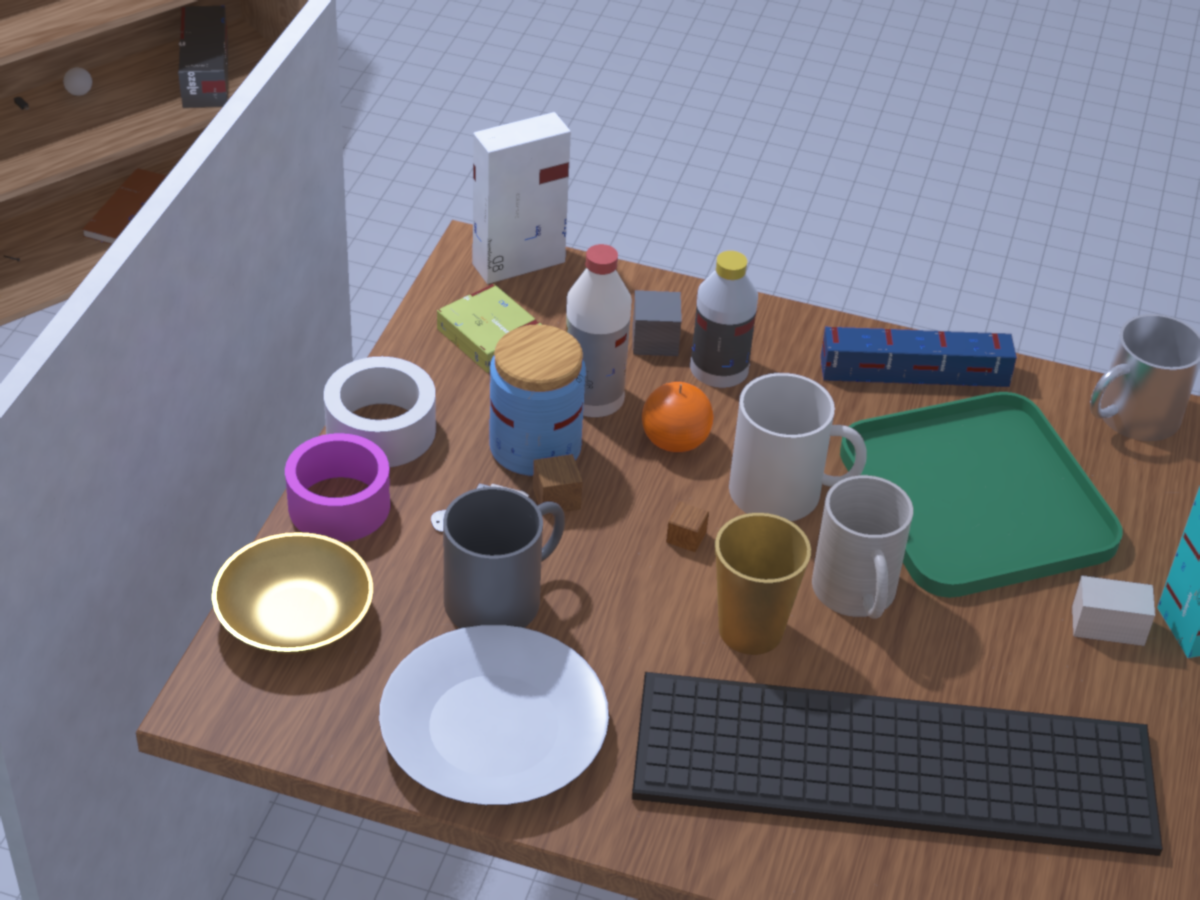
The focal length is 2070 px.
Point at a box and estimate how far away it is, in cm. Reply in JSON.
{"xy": [520, 196], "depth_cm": 211.8}
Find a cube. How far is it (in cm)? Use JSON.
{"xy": [656, 323], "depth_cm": 207.9}
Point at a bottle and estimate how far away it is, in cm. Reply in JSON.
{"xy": [724, 323], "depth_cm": 202.0}
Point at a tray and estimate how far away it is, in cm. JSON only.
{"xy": [987, 494], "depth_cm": 198.0}
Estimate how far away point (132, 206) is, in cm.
338.1
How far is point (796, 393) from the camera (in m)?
1.941
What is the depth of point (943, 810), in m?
1.694
